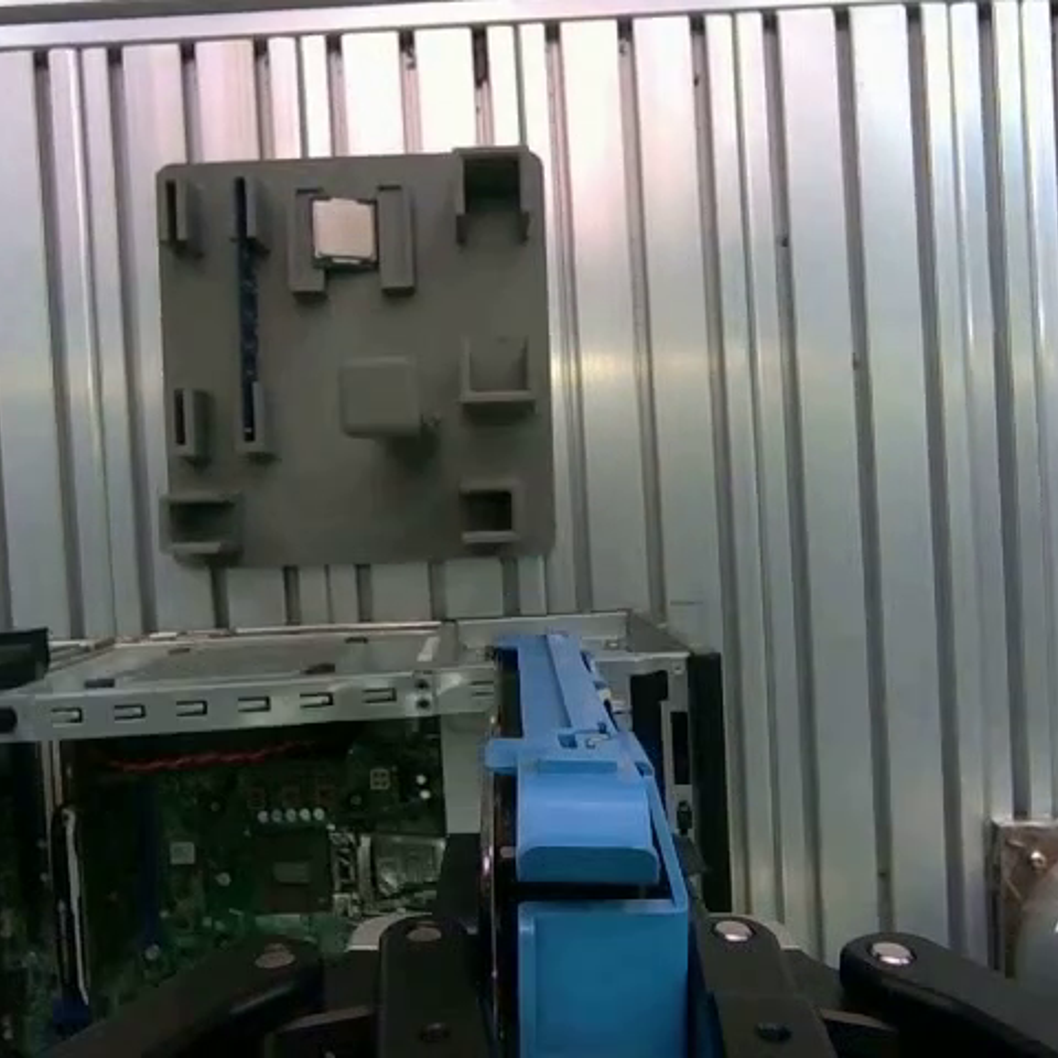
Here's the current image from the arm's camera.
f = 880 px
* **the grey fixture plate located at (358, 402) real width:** 20.6 cm
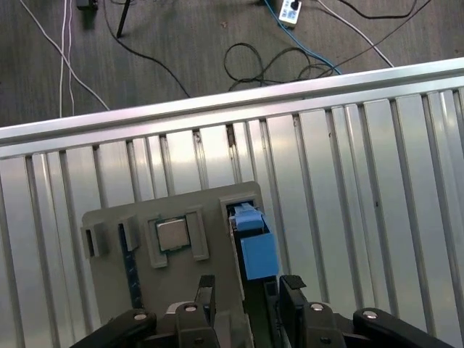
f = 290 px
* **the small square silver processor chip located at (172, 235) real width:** 3.2 cm
